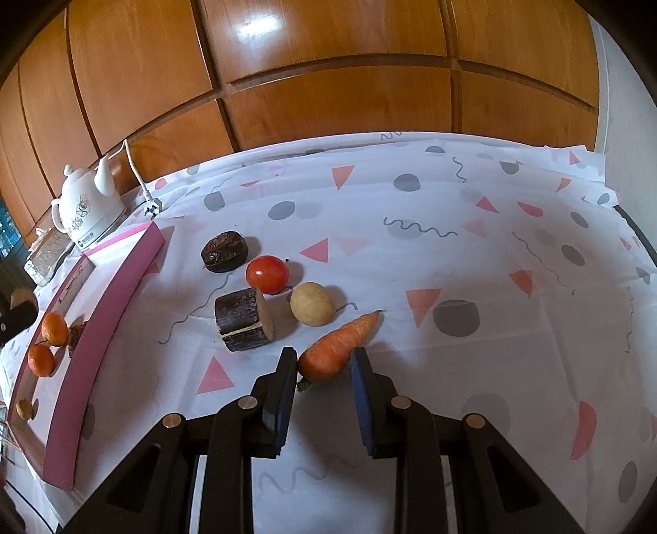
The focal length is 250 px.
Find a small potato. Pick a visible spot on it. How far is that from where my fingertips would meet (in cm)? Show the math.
Where the fingertips would meet: at (324, 356), depth ~ 12.9 cm
Small potato: at (313, 308), depth ~ 14.4 cm
Forward = object depth - fingertip depth = 14.4 - 12.9 = 1.5 cm
Right of the fingertips ~ -0.6 cm
Down from the fingertips ~ -2.4 cm
Total distance = sqrt(forward**2 + right**2 + down**2) = sqrt(1.5**2 + (-0.6)**2 + (-2.4)**2) = 2.9 cm
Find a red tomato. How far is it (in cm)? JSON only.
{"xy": [267, 273], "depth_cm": 17.1}
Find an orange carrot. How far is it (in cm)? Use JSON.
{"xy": [322, 360], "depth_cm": 11.4}
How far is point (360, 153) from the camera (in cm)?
32.3
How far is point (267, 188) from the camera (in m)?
0.28
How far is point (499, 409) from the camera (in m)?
0.09
